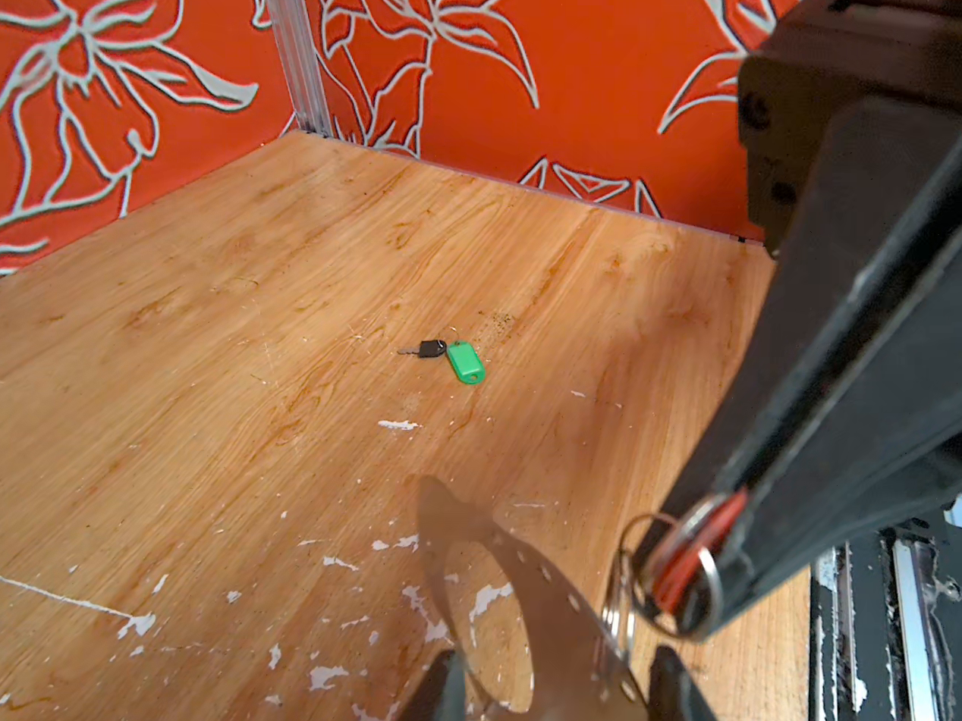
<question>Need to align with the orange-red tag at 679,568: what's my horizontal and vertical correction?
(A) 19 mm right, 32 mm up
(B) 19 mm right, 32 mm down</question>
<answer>A</answer>
